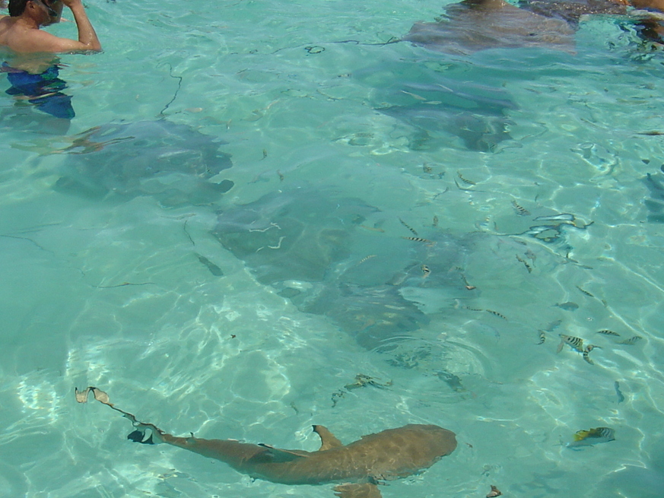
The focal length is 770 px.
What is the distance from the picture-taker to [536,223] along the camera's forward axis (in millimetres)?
5778

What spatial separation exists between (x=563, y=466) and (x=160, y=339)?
2.47 m

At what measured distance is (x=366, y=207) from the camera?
5962 mm

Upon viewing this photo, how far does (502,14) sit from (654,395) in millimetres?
5955

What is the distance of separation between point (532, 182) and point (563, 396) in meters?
2.48

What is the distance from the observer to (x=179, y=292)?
5.09 m

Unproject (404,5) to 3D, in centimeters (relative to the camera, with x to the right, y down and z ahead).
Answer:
(93, -304, 987)

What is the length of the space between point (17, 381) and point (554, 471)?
2996 mm

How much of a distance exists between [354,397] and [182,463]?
98cm

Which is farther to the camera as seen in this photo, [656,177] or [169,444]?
[656,177]

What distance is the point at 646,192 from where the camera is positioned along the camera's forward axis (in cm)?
618

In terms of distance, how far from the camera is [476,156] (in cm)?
667

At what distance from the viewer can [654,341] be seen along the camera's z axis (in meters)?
4.70

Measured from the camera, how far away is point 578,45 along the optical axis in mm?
8883

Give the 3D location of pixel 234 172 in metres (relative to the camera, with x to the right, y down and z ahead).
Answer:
(-0.77, -0.60, 6.35)

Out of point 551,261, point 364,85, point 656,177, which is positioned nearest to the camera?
point 551,261

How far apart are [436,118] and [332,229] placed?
2126 mm

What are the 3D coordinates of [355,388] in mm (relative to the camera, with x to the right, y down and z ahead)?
(137, 793, 4333)

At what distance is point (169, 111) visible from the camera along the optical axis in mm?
7199

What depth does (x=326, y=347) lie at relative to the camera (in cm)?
462

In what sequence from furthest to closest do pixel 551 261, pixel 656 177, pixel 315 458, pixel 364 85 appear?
pixel 364 85, pixel 656 177, pixel 551 261, pixel 315 458

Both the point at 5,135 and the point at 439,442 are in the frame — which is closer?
the point at 439,442

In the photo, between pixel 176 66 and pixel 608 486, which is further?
pixel 176 66
